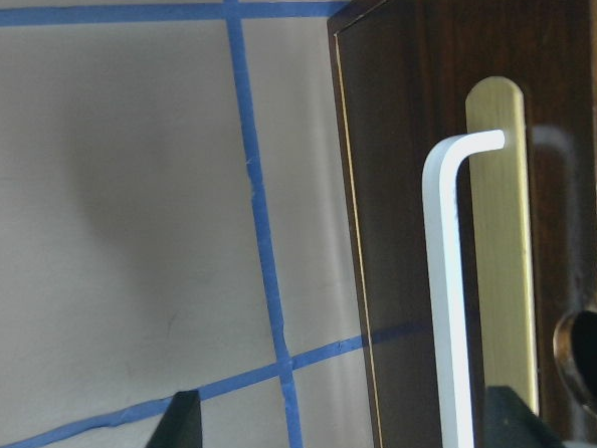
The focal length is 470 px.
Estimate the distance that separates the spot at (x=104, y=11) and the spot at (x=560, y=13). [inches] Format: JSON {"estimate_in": 9.4}
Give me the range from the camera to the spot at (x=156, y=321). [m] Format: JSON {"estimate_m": 0.297}
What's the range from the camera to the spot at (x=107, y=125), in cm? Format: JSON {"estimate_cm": 27.8}
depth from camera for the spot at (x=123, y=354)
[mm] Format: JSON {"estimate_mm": 292}
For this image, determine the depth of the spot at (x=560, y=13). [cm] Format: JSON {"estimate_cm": 15.6}
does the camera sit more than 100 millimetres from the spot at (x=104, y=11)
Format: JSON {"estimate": true}
